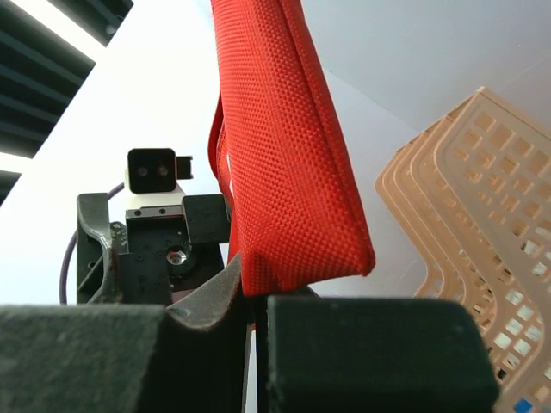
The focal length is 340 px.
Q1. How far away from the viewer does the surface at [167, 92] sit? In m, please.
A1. About 0.778 metres.

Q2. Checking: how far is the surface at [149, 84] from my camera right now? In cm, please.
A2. About 78.7 centimetres.

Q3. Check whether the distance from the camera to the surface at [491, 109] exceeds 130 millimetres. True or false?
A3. True.

